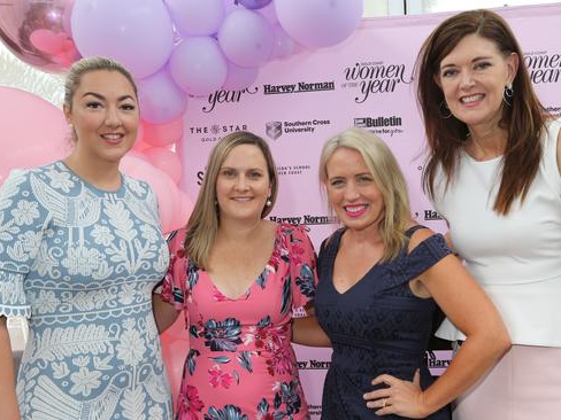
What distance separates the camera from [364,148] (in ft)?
5.33

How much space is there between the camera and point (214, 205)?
1.86 m

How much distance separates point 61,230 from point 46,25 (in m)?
1.44

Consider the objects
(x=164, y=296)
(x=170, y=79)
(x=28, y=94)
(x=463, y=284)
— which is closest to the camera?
(x=463, y=284)

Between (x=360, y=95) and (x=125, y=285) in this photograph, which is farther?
(x=360, y=95)

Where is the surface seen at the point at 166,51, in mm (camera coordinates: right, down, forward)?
(-472, -658, 2456)

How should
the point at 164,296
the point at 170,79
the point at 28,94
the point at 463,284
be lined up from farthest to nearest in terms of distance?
1. the point at 170,79
2. the point at 28,94
3. the point at 164,296
4. the point at 463,284

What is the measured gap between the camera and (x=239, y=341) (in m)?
1.71

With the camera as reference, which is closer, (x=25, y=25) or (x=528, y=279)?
(x=528, y=279)

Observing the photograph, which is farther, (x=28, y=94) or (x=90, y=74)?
(x=28, y=94)

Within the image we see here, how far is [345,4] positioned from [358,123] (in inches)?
27.6

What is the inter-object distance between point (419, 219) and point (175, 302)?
1625 millimetres

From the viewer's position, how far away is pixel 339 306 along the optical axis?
5.27 ft

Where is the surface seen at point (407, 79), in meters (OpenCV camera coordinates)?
(0.63, -0.64, 2.88)

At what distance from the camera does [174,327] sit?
2.48 metres

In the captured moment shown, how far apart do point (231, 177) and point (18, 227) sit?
25.1 inches

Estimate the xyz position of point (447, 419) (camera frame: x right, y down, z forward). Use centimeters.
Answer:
(47, 59, 163)

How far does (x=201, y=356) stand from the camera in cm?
173

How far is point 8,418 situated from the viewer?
1378mm

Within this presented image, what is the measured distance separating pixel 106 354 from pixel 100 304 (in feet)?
0.41

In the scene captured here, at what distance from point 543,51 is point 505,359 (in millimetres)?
1799

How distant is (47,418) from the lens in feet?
4.82

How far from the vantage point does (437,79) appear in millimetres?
1663
